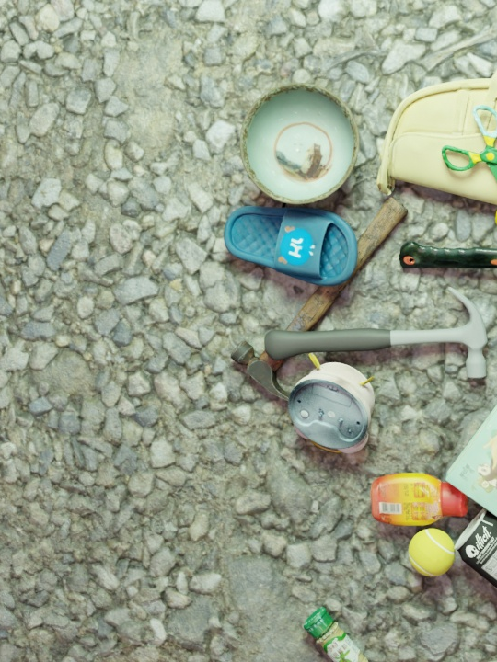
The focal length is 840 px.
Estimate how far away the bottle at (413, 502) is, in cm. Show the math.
Opposite edges: (371, 499), (467, 499)
Real size ~ 13.6 cm
Apparent size = 467 - 371 = 96 px
Depth = focal length * real size / apparent size = 840 * 13.6 / 96 = 119.0 cm
